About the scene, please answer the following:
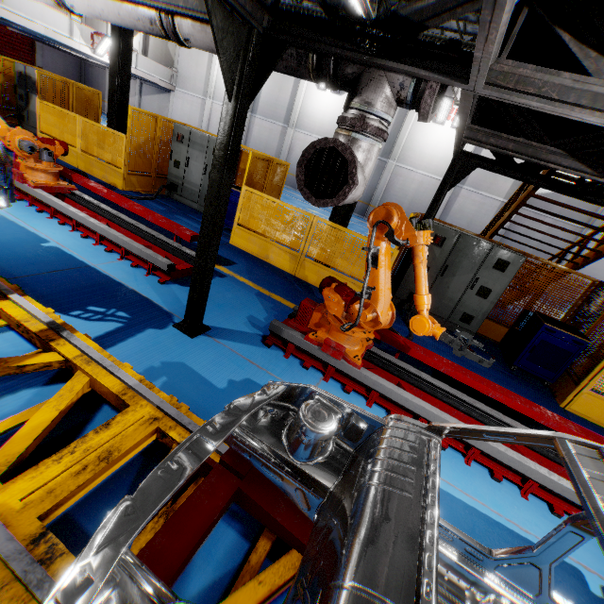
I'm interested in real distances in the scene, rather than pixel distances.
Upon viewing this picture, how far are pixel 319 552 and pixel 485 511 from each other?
263 centimetres

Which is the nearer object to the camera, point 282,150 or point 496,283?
point 496,283

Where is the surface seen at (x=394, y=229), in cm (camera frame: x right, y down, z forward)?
(104, -81, 339)

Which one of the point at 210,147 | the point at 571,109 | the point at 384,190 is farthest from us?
the point at 384,190

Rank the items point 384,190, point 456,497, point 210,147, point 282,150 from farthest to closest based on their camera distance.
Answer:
point 282,150
point 384,190
point 210,147
point 456,497

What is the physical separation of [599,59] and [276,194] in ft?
24.8

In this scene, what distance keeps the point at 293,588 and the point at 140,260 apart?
5.14 meters

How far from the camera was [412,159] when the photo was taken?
65.2 feet

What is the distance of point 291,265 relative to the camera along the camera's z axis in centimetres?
731

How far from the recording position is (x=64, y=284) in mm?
4168

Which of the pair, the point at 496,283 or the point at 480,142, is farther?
the point at 496,283

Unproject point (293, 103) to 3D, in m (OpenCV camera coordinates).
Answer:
(-0.58, -14.35, 21.81)

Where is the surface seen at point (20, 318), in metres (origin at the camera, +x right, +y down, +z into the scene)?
(-2.88, 0.17, 3.09)

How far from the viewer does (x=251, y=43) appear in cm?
278

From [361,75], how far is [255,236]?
16.8 ft

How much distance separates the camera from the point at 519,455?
11.4 feet

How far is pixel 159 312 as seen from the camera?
4.30 metres

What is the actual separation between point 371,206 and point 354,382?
1953cm

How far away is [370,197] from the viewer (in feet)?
70.8

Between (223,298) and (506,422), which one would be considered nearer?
(506,422)

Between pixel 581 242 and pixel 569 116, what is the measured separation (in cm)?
824

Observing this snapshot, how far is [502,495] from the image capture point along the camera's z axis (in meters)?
3.37

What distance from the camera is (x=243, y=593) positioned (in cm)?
183
